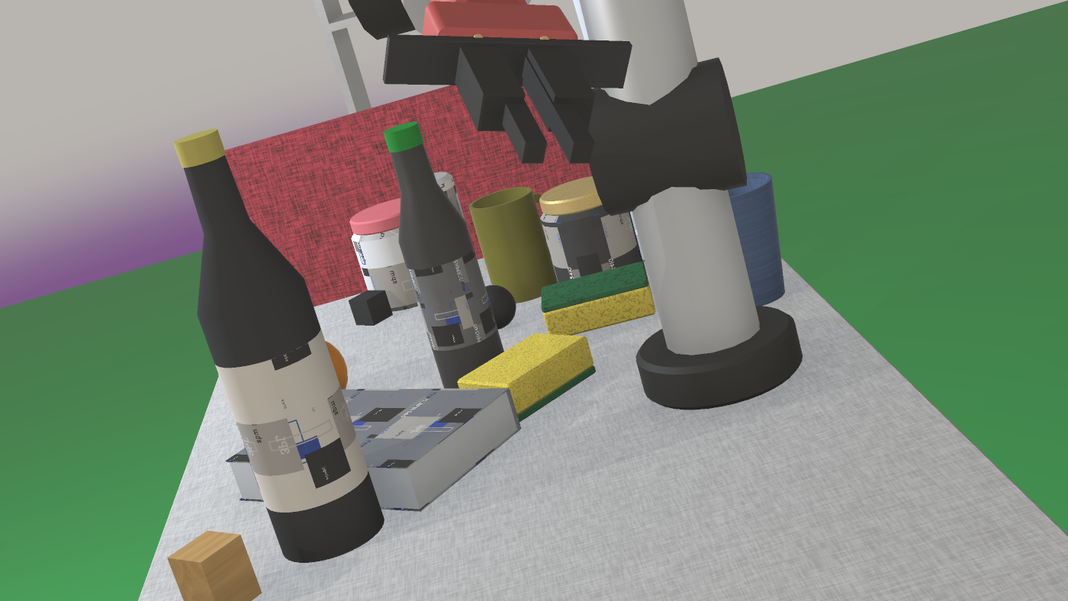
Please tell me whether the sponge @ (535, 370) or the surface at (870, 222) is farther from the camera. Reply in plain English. Of the sponge @ (535, 370) and the surface at (870, 222), the one farther from the camera is the surface at (870, 222).
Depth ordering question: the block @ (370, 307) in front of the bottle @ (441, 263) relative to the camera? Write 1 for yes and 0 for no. 0
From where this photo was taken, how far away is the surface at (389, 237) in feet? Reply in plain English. Relative to the camera, the surface at (389, 237) sits at a depth of 5.0 ft.
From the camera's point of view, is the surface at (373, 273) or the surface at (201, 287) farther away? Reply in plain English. Comparing the surface at (201, 287) with the surface at (373, 273), the object at greater depth is the surface at (373, 273).
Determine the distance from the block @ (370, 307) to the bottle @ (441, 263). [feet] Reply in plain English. As the crow flies, the block @ (370, 307) to the bottle @ (441, 263) is 1.0 ft.
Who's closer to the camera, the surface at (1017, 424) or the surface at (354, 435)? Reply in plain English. Out of the surface at (1017, 424) and the surface at (354, 435), closest to the camera is the surface at (354, 435).
